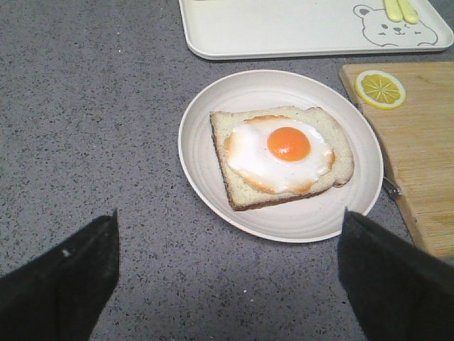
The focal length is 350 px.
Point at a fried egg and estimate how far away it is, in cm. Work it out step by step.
Pixel: (279, 154)
Endpoints: (225, 153), (334, 155)
Apparent span = √((334 - 225)² + (155 - 153)²) = 109 px
True span ≈ 10.6 cm
Depth = focal length · true span / apparent span = 350 · 10.6 / 109 = 34.0 cm
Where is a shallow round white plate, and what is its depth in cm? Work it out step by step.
Pixel: (313, 219)
Endpoints: (184, 113), (376, 198)
Apparent span = √((376 - 184)² + (198 - 113)²) = 210 px
True span ≈ 19.4 cm
Depth = focal length · true span / apparent span = 350 · 19.4 / 210 = 32.3 cm
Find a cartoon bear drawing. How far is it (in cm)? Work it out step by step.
Pixel: (384, 32)
Endpoints: (362, 21), (434, 44)
Apparent span = √((434 - 362)² + (44 - 21)²) = 76 px
True span ≈ 10.1 cm
Depth = focal length · true span / apparent span = 350 · 10.1 / 76 = 46.5 cm
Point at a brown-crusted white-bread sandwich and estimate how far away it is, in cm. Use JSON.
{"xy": [245, 197], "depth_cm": 30.7}
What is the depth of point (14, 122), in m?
0.34
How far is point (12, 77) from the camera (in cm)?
37.3
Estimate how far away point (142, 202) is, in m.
0.31
